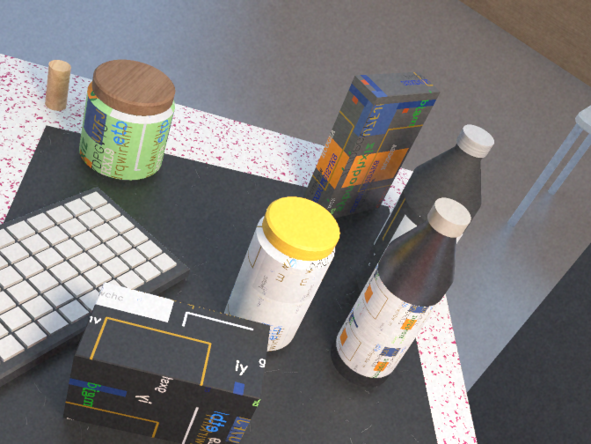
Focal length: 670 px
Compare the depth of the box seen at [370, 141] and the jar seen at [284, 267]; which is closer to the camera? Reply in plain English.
Comparing the box seen at [370, 141] and the jar seen at [284, 267], the smaller distance from the camera belongs to the jar.
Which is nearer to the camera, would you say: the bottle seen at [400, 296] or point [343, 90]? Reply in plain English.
Between the bottle seen at [400, 296] and point [343, 90], the lens is nearest to the bottle seen at [400, 296].
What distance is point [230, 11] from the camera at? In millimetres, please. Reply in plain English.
The camera is separated from point [230, 11] by 2812 millimeters.
